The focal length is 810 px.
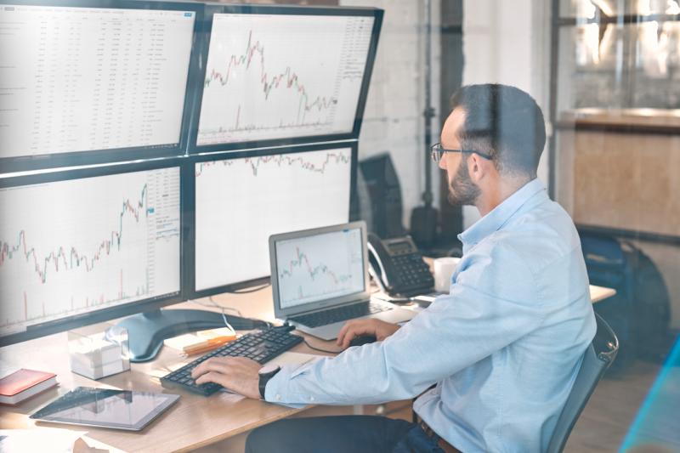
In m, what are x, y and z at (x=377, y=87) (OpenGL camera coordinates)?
(0.16, 0.57, -3.37)

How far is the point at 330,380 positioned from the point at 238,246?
61 cm

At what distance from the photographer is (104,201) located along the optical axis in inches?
68.1

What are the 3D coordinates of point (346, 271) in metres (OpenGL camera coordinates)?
(0.02, -0.12, -2.19)

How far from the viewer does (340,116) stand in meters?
2.26

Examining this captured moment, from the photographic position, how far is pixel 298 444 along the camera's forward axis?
173 cm

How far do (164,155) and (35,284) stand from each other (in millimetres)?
414

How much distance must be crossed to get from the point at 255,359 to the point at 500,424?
543mm

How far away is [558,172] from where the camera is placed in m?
2.93

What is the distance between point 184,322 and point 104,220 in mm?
350

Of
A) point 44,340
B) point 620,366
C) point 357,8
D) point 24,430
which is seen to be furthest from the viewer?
point 620,366

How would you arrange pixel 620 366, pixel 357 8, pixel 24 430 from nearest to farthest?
pixel 24 430 → pixel 357 8 → pixel 620 366

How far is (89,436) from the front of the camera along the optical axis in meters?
1.42

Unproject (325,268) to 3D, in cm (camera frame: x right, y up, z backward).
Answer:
(-4, -11, -214)

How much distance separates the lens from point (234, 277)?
2.06 m

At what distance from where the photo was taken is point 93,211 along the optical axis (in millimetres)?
1715

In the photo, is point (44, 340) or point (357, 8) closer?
point (44, 340)

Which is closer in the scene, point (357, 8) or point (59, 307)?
point (59, 307)

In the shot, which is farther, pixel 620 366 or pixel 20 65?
pixel 620 366

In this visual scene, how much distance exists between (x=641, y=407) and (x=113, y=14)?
1.96 m

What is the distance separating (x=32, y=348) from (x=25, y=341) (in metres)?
0.04

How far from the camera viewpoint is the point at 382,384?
4.96 feet

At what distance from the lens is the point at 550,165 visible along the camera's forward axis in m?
2.90
